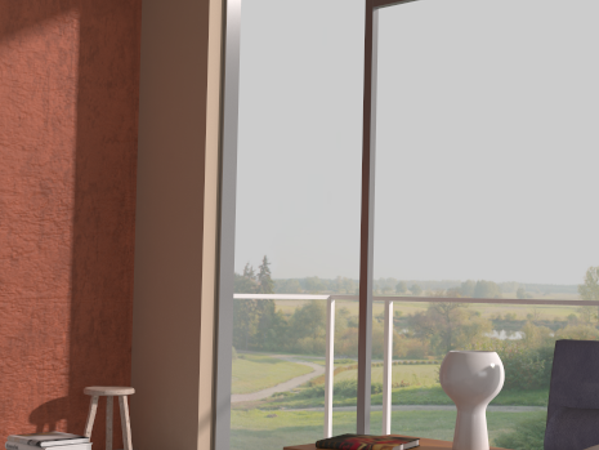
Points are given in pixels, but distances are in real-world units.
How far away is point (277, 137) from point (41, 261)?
675 inches

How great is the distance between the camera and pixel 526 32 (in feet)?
75.9

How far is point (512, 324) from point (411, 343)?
6.85 ft

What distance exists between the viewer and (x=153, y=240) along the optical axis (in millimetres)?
6005

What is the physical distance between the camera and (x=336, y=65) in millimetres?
22923

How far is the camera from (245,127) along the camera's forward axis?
22.8 meters

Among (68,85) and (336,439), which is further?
(68,85)

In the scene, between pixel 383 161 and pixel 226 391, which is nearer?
pixel 226 391

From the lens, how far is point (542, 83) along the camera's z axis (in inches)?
909

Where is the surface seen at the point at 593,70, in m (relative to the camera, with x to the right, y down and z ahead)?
(6.06, -3.20, 23.16)

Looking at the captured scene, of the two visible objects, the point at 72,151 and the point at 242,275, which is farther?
the point at 242,275

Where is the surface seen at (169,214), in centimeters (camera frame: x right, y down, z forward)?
(-65, -5, 592)

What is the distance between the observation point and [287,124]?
74.8 ft

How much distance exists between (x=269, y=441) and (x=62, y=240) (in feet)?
56.2

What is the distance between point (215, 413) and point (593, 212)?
1849 cm

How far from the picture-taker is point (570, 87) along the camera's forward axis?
2311 centimetres

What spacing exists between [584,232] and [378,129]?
4722mm

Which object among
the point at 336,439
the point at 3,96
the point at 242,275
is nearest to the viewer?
the point at 336,439

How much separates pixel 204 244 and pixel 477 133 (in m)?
17.8

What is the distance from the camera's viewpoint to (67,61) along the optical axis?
590 centimetres

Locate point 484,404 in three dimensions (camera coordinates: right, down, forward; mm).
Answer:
(631, 611, 3844)

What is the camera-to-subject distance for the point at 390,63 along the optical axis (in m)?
23.0

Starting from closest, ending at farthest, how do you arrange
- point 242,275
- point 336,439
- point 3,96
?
point 336,439 → point 3,96 → point 242,275
